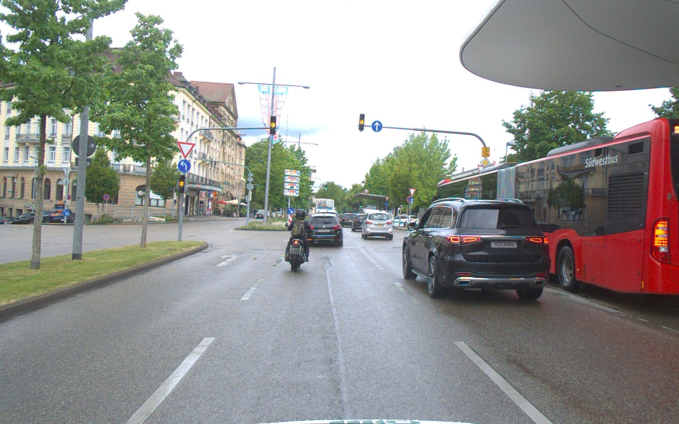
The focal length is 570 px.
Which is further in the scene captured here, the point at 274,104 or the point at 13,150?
the point at 13,150

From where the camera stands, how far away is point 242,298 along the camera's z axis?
33.5 feet

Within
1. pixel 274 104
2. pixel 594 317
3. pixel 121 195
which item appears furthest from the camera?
pixel 121 195

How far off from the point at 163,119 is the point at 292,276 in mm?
10972

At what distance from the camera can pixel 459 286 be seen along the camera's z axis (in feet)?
31.5

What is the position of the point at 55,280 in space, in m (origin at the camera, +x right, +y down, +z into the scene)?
(-5.67, 1.33, 11.18)

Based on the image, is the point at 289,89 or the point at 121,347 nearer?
the point at 121,347

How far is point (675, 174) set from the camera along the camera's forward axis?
880 centimetres

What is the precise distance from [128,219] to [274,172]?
61.1 ft

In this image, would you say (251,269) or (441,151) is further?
(441,151)

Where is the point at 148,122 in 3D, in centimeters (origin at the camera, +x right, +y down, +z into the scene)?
(-719, -300, 2082)

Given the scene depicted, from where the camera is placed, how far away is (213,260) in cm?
1737

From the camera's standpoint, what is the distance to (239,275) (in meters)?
13.9

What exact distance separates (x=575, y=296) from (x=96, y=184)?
58154 millimetres

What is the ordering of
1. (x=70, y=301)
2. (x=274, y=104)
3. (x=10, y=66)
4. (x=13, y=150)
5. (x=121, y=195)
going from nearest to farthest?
(x=70, y=301) → (x=10, y=66) → (x=274, y=104) → (x=121, y=195) → (x=13, y=150)

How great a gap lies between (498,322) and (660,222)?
3071 millimetres

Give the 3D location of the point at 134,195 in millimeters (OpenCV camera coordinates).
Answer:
(-25655, -1448, 69423)

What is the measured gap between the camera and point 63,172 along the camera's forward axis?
71747 mm

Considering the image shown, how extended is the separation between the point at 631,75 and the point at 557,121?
21.2 m

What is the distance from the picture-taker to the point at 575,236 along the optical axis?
38.6 ft

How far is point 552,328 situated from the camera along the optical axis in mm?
7806

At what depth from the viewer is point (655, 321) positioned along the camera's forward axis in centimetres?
844

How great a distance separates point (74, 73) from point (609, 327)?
11353 millimetres
